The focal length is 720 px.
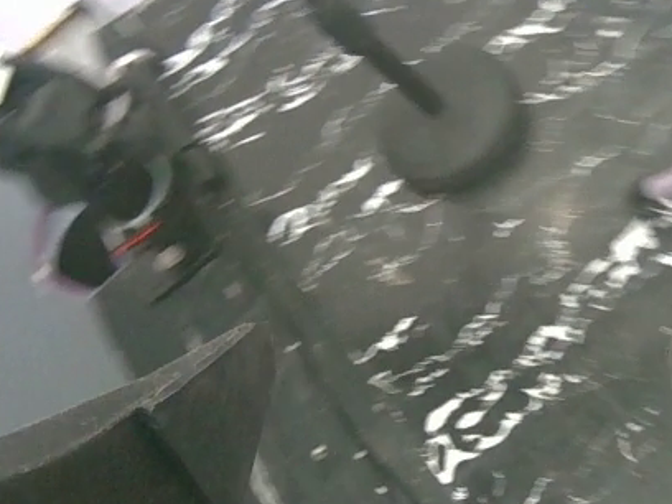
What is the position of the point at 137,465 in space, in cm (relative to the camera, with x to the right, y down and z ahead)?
(-2.4, 2.6, 9.5)

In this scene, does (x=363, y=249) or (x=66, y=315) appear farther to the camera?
(x=66, y=315)

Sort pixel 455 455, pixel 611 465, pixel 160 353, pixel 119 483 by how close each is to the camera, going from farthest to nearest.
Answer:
pixel 160 353 > pixel 455 455 > pixel 611 465 > pixel 119 483

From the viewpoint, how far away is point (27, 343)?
64.9 cm

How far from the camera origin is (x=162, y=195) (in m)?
0.623

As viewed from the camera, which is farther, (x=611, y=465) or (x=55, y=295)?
(x=55, y=295)

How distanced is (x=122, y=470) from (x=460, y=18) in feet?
1.720

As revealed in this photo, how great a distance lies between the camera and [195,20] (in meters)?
0.730

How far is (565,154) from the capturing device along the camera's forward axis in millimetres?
457

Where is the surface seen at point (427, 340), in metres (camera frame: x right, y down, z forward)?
(0.060, 0.056, 0.457)

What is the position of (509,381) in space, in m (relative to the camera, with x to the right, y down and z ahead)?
(0.104, 0.077, 0.416)

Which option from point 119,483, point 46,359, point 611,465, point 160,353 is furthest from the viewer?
point 46,359

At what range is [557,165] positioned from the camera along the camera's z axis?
0.457 m

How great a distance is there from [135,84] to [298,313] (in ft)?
1.091

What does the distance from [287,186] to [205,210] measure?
3.10 inches

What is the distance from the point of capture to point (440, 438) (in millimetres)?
424

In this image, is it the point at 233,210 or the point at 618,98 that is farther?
the point at 233,210

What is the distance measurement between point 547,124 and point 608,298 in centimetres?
13.7

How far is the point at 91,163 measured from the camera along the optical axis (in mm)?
550

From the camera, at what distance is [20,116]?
528 millimetres

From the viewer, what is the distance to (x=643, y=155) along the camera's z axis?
0.427 m

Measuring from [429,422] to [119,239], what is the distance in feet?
1.088

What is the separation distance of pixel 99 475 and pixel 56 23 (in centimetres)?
85.2
